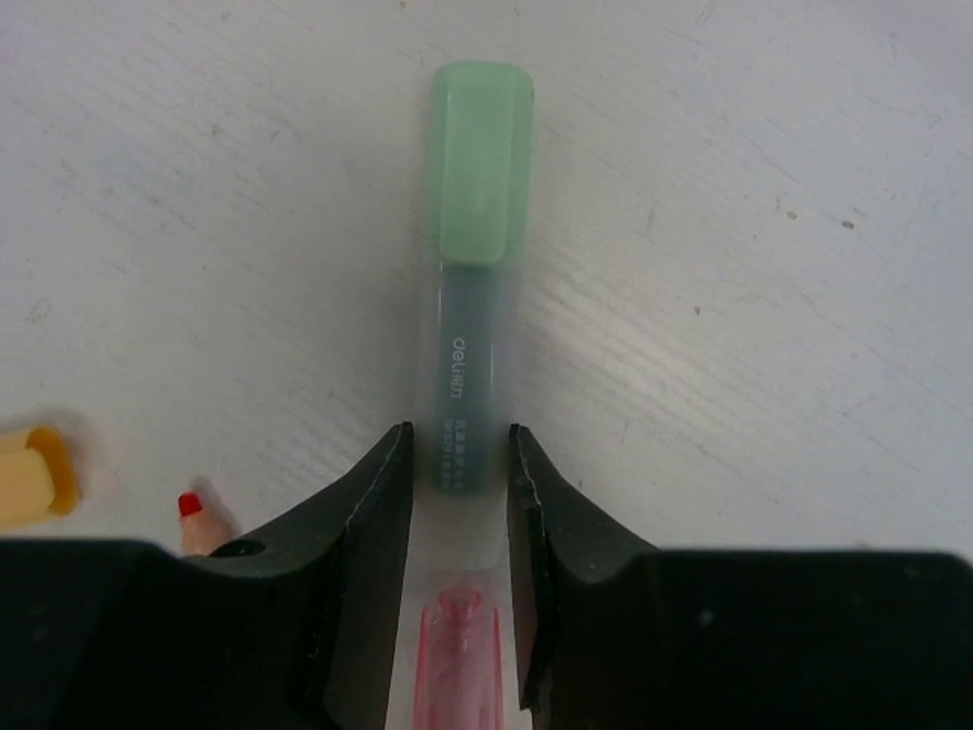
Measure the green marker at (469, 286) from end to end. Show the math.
Actual size ≈ 10.2 cm
Edges: (456, 493), (485, 62)
Apparent size = √((485 - 456)² + (493 - 62)²) = 432 px
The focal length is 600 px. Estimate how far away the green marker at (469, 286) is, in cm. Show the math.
Depth = focal length × actual size / apparent size = 600 × 10.2 / 432 = 14.2 cm
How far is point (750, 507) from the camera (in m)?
0.16
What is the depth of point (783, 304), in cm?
15.4
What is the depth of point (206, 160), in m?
0.14
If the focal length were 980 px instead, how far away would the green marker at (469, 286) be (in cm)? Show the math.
Depth = focal length × actual size / apparent size = 980 × 10.2 / 432 = 23.1 cm
